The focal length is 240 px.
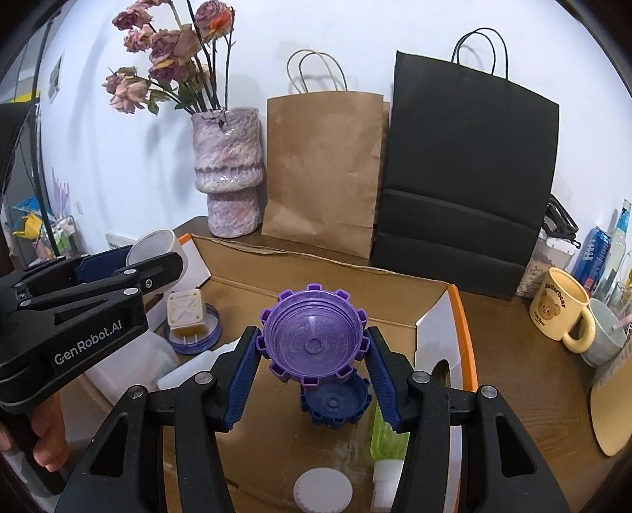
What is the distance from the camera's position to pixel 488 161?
0.747 ft

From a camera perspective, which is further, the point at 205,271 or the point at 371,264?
the point at 371,264

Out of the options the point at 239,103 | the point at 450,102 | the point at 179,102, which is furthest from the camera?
the point at 239,103

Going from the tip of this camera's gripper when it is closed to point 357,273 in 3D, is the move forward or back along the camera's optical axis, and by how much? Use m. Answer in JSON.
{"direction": "forward", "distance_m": 0.115}

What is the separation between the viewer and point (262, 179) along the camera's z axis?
1.368ft

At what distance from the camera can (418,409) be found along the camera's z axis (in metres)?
0.063

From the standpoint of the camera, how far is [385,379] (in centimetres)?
7.9

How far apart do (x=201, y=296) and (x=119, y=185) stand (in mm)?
790

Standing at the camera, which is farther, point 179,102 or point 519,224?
point 179,102

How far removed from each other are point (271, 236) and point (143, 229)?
586 millimetres

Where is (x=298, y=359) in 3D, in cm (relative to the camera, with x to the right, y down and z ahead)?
(-0.7, 4.4, 11.0)

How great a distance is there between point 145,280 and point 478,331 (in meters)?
0.343

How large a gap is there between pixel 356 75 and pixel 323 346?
416 millimetres

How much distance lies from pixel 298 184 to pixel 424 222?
0.686 feet

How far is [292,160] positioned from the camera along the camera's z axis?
37.5cm

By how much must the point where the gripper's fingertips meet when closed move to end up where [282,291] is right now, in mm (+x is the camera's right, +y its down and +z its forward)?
(-38, -8, 165)

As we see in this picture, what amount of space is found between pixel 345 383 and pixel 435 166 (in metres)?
0.270

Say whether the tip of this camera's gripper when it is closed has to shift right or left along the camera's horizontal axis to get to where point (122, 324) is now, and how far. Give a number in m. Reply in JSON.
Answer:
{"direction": "left", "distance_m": 0.073}

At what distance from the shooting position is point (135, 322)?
0.076 m

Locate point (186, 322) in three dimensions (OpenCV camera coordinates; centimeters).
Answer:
(-12.4, 5.4, 21.1)

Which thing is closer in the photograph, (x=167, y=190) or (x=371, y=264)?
(x=371, y=264)

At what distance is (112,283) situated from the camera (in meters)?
0.082

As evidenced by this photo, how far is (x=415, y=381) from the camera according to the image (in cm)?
7.2

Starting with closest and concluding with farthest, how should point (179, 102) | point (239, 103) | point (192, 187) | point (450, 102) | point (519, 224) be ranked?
point (450, 102), point (519, 224), point (179, 102), point (239, 103), point (192, 187)

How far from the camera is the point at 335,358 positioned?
0.110 metres

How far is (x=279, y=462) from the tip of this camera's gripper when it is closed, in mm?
113

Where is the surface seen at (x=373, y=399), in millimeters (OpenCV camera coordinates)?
(53, 115, 183)
